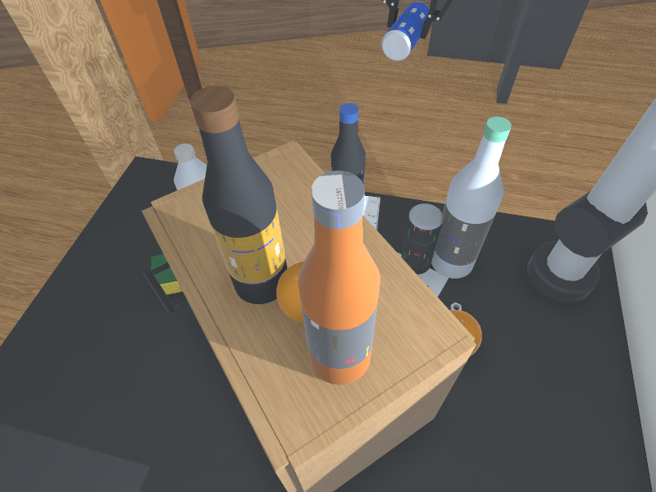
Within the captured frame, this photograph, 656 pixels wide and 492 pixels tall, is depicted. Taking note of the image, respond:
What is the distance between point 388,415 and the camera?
441mm

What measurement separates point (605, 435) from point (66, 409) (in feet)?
2.54

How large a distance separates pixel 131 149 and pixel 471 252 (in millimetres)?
1665

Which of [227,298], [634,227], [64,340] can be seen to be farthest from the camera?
[64,340]

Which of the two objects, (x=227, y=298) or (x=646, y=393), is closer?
(x=227, y=298)

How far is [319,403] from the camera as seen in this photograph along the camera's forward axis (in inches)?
16.13

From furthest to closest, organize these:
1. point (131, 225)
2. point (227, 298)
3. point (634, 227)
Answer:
point (131, 225), point (634, 227), point (227, 298)

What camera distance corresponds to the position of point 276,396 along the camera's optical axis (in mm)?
415

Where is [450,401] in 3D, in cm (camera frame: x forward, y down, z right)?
(65.8, 22.8, 18.0)

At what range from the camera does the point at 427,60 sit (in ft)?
8.90

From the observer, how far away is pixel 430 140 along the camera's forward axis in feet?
7.48

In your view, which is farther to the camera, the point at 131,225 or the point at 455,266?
the point at 131,225

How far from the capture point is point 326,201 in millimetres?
247

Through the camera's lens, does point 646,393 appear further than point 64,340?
No

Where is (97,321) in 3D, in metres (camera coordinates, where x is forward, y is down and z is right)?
(0.752, 0.126, -0.386)

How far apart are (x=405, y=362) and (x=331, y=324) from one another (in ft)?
0.47

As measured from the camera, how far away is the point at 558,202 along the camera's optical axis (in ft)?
6.61

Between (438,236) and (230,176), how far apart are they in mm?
453

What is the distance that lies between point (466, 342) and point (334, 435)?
0.16 metres

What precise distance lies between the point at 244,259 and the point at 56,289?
561 millimetres

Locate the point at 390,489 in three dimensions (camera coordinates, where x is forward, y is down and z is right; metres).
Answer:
(0.591, 0.321, 0.083)

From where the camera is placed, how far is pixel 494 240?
2.721 feet

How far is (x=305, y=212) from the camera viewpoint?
1.794ft
